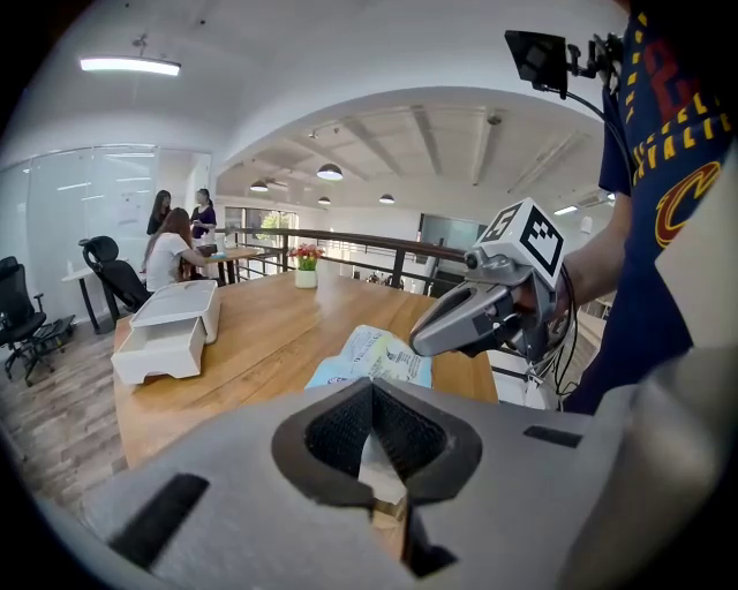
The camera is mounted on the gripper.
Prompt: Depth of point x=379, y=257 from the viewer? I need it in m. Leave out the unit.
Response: 5.65

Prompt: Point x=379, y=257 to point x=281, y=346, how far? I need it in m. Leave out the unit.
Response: 5.48

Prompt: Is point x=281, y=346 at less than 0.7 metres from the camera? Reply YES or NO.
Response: YES.

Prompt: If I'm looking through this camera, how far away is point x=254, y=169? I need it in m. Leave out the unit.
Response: 4.36

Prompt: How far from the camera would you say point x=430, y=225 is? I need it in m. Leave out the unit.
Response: 6.03

